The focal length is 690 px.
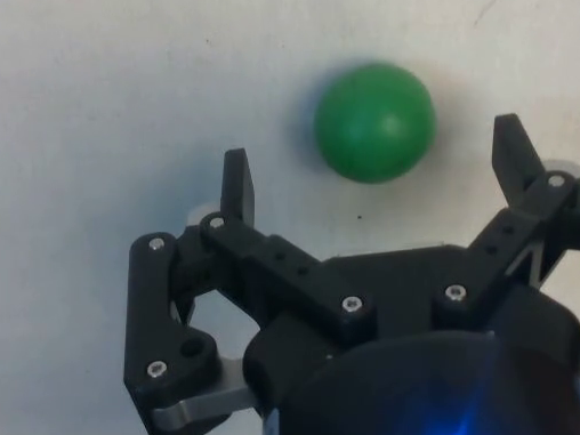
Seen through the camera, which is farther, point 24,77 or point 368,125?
point 24,77

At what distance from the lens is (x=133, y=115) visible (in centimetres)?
28.1

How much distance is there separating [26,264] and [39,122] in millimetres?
80

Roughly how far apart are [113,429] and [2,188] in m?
0.18

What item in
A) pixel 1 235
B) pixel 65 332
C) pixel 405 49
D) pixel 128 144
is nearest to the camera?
pixel 405 49

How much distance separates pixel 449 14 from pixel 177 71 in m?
0.10

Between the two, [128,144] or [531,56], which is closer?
[531,56]

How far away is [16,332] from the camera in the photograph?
14.19 inches

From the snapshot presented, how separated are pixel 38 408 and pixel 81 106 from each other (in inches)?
8.09

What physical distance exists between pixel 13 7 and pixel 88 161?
67 millimetres

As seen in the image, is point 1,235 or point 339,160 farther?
point 1,235

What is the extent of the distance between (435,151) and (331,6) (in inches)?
2.97

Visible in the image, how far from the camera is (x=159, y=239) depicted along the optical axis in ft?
0.59

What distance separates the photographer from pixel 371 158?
24.4 cm

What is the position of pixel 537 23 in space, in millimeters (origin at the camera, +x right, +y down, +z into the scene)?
(89, -70, 256)

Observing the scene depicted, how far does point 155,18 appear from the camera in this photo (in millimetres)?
257

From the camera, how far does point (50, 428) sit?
0.41m

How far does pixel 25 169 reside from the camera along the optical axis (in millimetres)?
298

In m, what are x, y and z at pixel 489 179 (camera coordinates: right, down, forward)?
(0.085, -0.016, 0.297)

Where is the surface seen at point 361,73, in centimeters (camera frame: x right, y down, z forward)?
(2.5, -5.1, 24.7)

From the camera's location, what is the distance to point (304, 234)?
31.7cm

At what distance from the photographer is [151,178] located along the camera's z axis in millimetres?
300

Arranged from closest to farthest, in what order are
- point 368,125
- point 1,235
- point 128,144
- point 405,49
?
point 368,125
point 405,49
point 128,144
point 1,235
